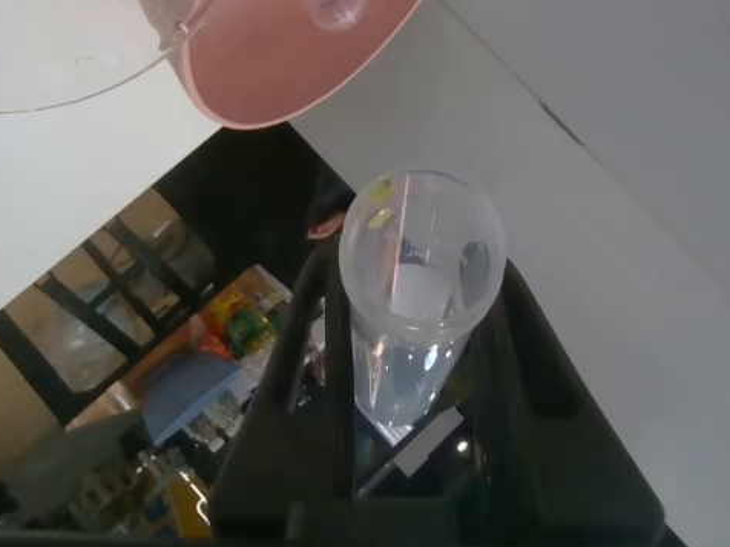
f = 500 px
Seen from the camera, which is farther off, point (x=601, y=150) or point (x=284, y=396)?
point (x=601, y=150)

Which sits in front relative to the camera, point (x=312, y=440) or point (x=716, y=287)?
point (x=312, y=440)

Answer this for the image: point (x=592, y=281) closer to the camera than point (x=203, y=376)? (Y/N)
Y

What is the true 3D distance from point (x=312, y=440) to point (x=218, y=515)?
about 17 mm

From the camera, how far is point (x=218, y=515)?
about 67 mm

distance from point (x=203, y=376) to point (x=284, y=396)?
about 813 mm

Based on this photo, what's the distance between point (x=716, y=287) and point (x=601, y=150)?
about 134 mm

